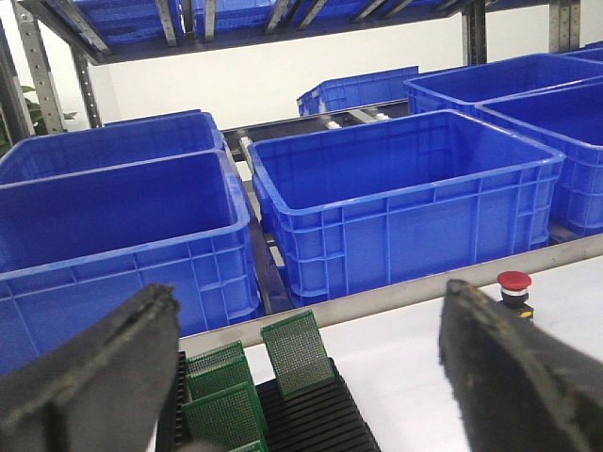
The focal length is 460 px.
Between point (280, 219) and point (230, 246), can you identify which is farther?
point (280, 219)

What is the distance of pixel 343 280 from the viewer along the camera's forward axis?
650 millimetres

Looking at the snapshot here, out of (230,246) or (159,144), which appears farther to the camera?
(159,144)

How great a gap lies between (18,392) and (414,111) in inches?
47.06

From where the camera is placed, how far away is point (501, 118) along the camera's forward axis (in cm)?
85.3

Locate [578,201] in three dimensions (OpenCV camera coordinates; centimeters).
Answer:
(43.3, -0.6, 73.0)

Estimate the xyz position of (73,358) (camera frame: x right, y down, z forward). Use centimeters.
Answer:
(-3.8, 2.5, 7.7)

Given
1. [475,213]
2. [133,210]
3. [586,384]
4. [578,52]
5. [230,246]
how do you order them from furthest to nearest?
[578,52]
[133,210]
[475,213]
[230,246]
[586,384]

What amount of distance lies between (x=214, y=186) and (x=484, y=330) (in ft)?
2.58

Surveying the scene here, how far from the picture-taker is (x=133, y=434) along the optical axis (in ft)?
0.30

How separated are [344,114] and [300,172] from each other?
0.73 metres

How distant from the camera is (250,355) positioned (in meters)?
0.61

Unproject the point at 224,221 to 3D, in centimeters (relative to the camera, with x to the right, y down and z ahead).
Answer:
(-14.6, 3.2, 87.1)

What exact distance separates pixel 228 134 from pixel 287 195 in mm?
689

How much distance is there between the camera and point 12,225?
2.598 ft

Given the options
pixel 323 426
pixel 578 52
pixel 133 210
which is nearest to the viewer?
pixel 323 426

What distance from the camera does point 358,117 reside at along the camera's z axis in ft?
4.86

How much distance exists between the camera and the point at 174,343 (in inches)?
4.28

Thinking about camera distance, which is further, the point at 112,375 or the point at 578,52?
the point at 578,52

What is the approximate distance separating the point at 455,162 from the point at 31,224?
796mm

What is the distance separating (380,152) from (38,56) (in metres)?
1.16

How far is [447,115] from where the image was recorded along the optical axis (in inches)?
36.31

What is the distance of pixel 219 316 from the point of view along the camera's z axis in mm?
616
